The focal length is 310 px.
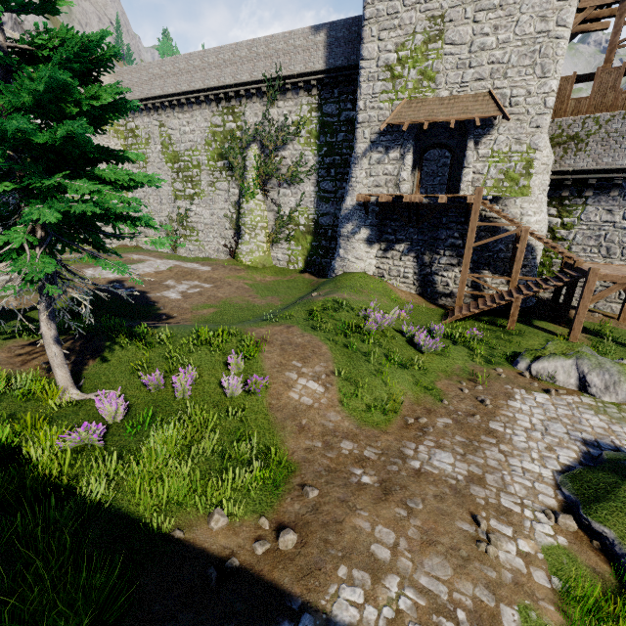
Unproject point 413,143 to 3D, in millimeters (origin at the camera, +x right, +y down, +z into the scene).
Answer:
(5706, -9658, 17812)

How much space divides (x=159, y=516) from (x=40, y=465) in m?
2.29

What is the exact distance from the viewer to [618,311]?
17.1 metres

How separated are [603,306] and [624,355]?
19.9 ft

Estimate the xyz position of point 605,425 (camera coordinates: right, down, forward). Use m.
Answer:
(8.17, 3.15, 8.73)

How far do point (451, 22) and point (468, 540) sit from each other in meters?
21.5

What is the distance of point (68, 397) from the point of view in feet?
24.4

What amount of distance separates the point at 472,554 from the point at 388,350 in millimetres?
7281

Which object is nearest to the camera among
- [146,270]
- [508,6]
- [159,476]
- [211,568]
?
[211,568]

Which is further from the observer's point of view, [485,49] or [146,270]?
[146,270]

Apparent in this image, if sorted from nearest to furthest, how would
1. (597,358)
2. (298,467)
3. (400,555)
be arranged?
(400,555) < (298,467) < (597,358)

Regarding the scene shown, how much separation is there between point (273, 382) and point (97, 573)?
5.81 meters

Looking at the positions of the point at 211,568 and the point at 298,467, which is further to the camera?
the point at 298,467

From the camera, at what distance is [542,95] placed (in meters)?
15.0

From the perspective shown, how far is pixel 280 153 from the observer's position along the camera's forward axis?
2427cm

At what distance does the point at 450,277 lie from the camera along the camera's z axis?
59.9ft

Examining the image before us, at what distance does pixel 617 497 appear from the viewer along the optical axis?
232 inches

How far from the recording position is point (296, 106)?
898 inches

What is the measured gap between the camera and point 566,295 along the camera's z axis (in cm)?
1502

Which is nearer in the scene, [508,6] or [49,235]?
[49,235]

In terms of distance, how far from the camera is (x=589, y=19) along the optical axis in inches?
658

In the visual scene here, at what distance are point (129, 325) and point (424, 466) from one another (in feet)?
38.0

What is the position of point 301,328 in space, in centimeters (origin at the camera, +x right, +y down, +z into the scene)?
(-45, 60, 1239)
